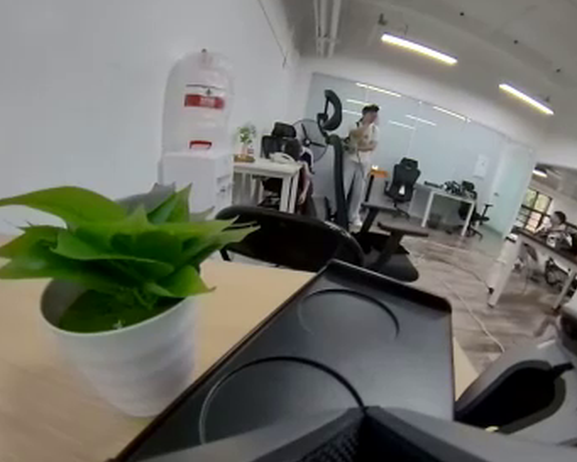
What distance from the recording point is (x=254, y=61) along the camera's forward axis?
229.1 cm

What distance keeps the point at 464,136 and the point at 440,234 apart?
1.935m

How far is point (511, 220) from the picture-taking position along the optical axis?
148.31 inches

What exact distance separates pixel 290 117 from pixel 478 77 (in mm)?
3391

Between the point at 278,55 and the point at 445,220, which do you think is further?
the point at 445,220

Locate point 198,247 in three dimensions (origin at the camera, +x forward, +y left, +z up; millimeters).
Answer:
(166, 58, -10)

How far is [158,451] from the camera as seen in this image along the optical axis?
7.9 cm

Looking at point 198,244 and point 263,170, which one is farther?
point 263,170

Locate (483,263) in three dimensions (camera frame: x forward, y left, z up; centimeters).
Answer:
(272.1, -255.1, -33.2)

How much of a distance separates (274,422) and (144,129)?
4.288 ft

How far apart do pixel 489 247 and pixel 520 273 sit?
1.042 metres

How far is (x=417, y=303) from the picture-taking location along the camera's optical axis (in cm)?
21.2

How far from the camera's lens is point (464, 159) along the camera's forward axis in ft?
13.173

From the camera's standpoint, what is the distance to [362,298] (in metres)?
0.216

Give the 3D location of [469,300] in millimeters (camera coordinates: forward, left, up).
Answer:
(1785, -1565, -562)

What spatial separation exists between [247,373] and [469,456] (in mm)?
115

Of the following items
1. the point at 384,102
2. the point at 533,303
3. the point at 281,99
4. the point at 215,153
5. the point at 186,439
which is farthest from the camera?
the point at 384,102

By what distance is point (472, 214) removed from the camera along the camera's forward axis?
4.031 meters

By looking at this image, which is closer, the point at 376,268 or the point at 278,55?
the point at 376,268

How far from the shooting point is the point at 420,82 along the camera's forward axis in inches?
152.61

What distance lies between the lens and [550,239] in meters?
1.263

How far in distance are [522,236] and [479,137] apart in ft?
11.210

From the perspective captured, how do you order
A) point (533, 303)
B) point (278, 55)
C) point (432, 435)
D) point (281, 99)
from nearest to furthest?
point (432, 435) → point (533, 303) → point (278, 55) → point (281, 99)
